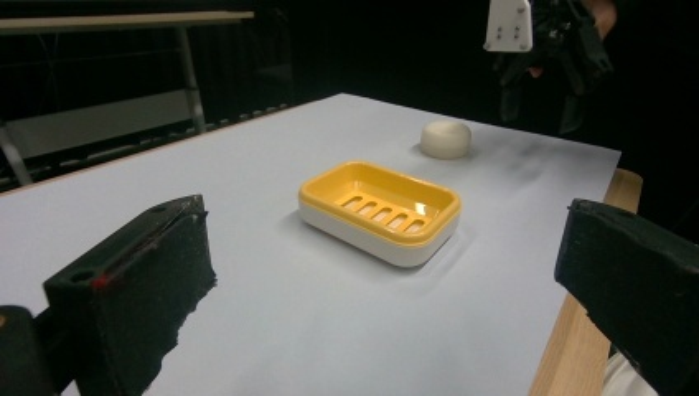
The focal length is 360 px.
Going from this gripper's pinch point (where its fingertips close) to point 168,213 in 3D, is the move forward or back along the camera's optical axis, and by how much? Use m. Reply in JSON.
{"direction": "back", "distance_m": 0.035}

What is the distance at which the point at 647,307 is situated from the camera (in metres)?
0.068

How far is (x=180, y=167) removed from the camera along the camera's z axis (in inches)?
17.68

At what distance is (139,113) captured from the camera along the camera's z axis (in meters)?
1.598

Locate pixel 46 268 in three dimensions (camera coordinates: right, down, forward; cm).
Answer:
(-24.3, 5.6, 28.4)

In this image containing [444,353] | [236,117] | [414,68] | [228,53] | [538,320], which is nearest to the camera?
[444,353]

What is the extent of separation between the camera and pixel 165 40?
1671 mm

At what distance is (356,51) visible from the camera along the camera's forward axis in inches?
40.26

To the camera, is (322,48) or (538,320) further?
(322,48)

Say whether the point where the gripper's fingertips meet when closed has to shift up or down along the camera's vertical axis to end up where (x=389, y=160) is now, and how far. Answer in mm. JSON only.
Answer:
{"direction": "up", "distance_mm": 57}

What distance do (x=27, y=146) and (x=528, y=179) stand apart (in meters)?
1.868

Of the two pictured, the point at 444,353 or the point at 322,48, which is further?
the point at 322,48

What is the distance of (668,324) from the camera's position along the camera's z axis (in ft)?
0.210

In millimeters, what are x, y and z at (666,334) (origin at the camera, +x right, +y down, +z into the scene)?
(57, 24, 64)

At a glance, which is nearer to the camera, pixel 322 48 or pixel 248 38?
pixel 322 48

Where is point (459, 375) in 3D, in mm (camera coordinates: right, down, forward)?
(64, 103, 207)

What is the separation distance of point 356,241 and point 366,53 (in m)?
0.827

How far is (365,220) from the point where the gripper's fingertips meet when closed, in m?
0.168

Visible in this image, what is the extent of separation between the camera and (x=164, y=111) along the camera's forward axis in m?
1.628

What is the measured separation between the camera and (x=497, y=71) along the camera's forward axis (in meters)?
0.436

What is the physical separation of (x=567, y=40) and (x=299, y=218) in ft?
1.062

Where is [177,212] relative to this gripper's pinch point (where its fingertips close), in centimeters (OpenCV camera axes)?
(-4.8, -0.4, -3.4)

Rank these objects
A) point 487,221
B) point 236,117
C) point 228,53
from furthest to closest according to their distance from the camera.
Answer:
point 236,117 → point 228,53 → point 487,221

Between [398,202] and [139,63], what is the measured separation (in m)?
1.780

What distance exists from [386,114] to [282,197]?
1.096ft

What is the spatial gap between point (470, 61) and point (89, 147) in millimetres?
1984

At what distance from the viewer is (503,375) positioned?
207mm
